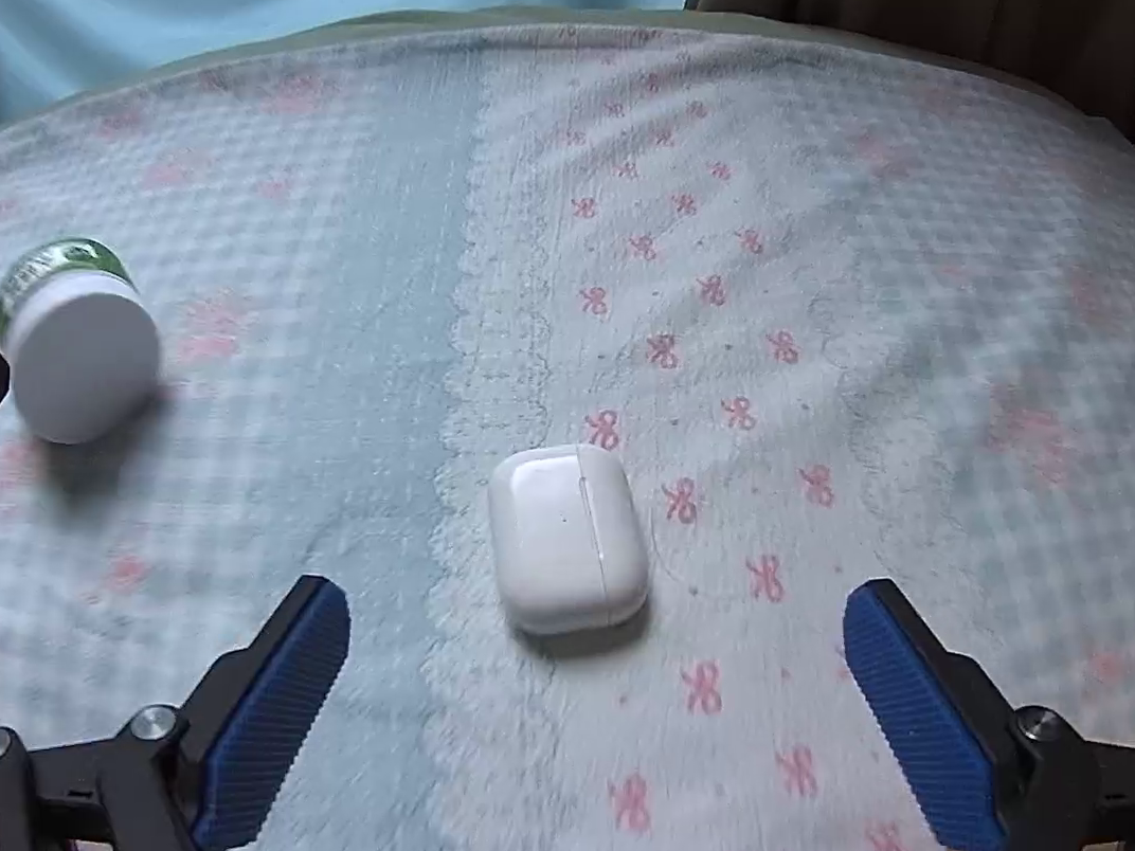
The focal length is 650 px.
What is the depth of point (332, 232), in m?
0.284
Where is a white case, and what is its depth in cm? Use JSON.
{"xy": [566, 538], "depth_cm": 18.8}
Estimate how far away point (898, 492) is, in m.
0.211
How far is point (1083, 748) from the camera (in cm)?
5.7
